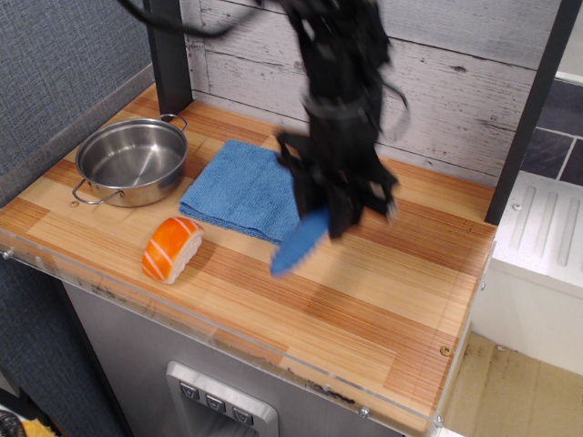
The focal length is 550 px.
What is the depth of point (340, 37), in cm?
34.3
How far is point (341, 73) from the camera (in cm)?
32.7
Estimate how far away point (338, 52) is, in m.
0.33
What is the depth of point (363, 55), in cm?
31.5
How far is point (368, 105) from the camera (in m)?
0.36
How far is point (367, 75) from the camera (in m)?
0.33
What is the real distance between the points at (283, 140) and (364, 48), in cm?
10.7
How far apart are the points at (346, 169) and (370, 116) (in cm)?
3.9
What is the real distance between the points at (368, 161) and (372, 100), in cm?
4.2
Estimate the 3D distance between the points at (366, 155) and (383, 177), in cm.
2.7
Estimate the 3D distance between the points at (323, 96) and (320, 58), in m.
0.02
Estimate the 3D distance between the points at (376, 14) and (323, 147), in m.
0.09
